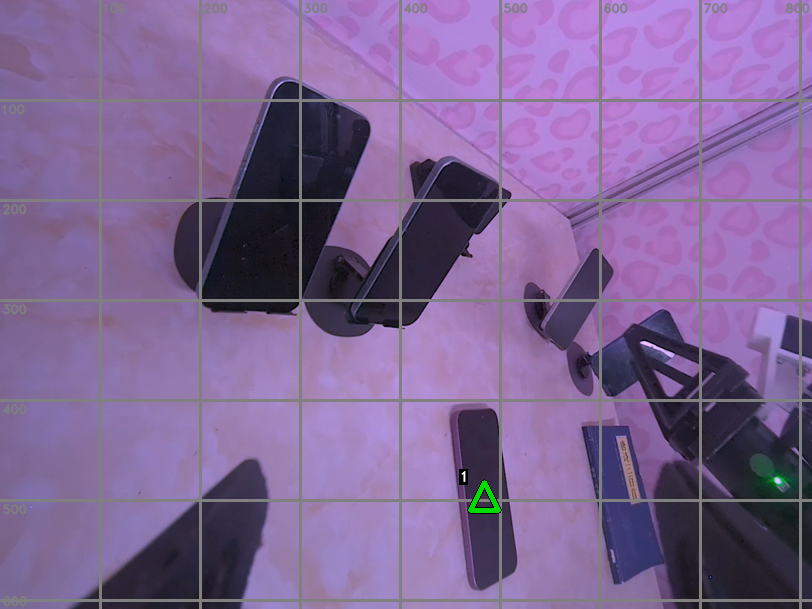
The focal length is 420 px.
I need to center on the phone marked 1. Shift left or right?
Right.
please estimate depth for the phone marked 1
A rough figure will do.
About 17 inches.
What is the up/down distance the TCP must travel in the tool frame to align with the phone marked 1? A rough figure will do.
Offset is 12 inches down.
